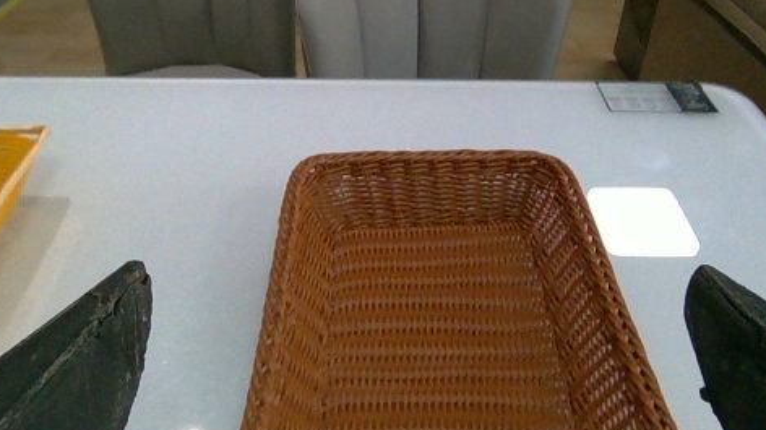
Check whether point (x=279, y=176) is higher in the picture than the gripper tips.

yes

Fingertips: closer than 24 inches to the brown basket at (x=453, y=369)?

yes

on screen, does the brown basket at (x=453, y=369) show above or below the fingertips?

below

